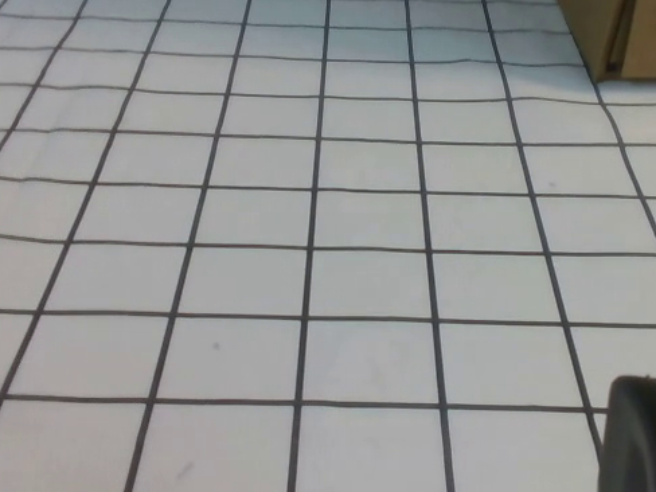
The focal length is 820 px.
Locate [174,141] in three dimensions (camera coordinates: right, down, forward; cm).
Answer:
(-7.1, -4.8, 38.4)

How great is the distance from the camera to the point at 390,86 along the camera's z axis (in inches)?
16.57

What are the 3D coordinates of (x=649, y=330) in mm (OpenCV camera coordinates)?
(116, 30, 290)

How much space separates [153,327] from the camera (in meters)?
0.29

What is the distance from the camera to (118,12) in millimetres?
485

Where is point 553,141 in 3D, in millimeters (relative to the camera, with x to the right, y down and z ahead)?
(106, -49, 382)

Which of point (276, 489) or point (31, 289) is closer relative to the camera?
point (276, 489)

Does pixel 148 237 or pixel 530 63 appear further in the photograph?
pixel 530 63

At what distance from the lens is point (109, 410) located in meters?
0.27

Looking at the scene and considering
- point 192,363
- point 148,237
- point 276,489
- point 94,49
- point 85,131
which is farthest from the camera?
point 94,49

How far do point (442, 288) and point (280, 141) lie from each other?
119 millimetres

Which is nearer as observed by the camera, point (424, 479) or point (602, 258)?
point (424, 479)

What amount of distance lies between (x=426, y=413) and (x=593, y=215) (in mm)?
129

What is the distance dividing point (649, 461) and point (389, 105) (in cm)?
33.1

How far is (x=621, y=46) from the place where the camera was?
405 millimetres

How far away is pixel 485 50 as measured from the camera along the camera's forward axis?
1.479 ft

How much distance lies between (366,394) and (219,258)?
8.8 cm

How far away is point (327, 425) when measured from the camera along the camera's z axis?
10.25 inches

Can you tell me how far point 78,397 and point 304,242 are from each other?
0.10 metres

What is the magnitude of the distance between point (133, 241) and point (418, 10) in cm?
24.8

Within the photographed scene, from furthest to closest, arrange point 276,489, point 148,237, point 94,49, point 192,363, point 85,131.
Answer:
point 94,49 → point 85,131 → point 148,237 → point 192,363 → point 276,489

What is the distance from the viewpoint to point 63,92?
0.42 metres

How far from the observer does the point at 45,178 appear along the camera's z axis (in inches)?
14.29
